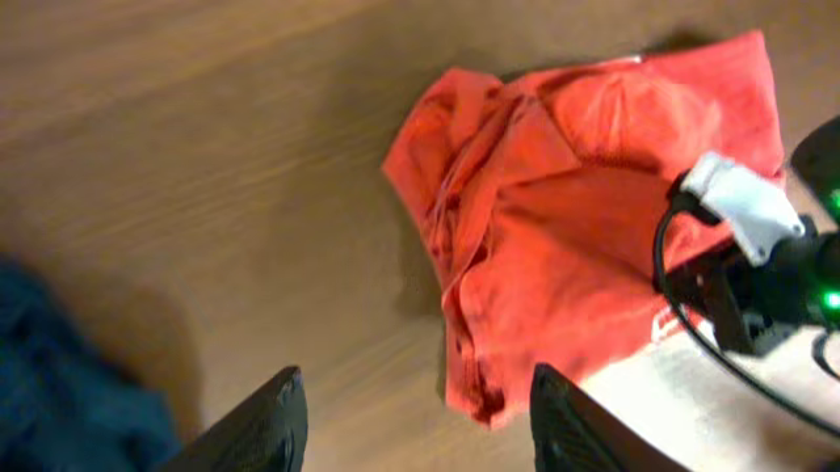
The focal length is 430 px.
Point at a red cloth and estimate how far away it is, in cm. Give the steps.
Location: (534, 163)
Edges: (563, 68), (640, 347)
Apparent size = √((640 - 563)² + (347 - 68)²) = 289 px
Physical size ≈ 24.3 cm
Depth = focal length × physical size / apparent size = 430 × 24.3 / 289 = 36.2 cm
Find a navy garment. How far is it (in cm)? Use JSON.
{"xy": [85, 424], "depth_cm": 26.7}
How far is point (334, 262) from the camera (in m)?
0.327
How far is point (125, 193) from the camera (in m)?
0.295
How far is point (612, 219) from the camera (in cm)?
34.7
